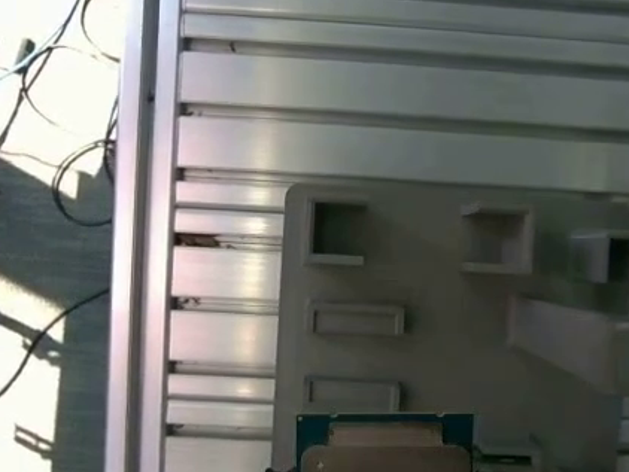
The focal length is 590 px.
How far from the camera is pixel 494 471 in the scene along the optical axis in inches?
13.03

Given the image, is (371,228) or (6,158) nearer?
(371,228)

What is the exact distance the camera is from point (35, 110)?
3.960 feet

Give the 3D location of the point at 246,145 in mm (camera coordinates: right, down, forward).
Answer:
(-41, -55, 367)

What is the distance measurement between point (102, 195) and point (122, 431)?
911 mm

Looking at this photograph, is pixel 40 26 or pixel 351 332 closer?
pixel 351 332

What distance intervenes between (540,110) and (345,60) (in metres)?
0.125

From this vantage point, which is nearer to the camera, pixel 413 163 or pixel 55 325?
pixel 413 163

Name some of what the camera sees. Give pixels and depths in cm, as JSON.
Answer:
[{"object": "grey fixture plate", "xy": [468, 335], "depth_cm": 35.5}]

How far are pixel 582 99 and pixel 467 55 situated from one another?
0.077m

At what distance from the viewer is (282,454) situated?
35.1 centimetres

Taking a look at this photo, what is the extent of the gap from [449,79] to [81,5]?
1063 mm

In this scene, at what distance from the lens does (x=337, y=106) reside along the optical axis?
0.366 m

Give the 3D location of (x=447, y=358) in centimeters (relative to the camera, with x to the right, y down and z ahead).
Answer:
(8.2, 7.5, 35.5)

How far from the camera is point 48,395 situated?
1.199m

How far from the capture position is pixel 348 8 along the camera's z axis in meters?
0.367

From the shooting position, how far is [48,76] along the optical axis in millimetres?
1207

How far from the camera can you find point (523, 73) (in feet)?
1.194
